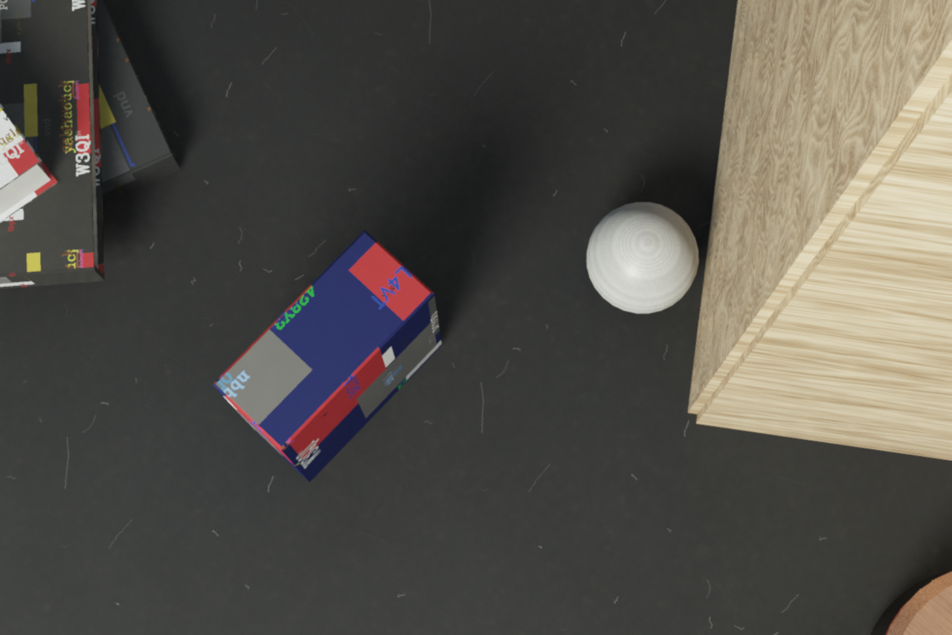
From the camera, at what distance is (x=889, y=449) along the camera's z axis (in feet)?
1.942

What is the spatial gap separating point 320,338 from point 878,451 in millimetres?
211

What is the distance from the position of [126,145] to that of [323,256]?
0.269 feet

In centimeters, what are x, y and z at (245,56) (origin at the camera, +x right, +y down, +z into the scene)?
(-8.8, -9.9, 63.1)

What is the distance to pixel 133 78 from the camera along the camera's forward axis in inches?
24.04

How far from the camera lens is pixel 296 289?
2.004 ft

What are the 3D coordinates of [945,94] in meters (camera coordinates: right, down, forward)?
(0.076, -0.036, 0.269)

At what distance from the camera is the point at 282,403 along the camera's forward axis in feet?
1.697

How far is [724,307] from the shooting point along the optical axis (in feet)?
1.722

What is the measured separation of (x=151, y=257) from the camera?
0.614 m

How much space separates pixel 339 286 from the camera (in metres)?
0.525

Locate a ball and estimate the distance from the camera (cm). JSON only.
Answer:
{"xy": [642, 257], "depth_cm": 57.2}

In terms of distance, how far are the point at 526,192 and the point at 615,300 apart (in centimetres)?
6.1

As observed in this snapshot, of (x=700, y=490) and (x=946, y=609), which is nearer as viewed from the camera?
(x=946, y=609)

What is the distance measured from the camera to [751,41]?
22.03 inches

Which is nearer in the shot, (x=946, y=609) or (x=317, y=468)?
(x=946, y=609)

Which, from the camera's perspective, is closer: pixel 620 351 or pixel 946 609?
pixel 946 609

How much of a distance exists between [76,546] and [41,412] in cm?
5.1
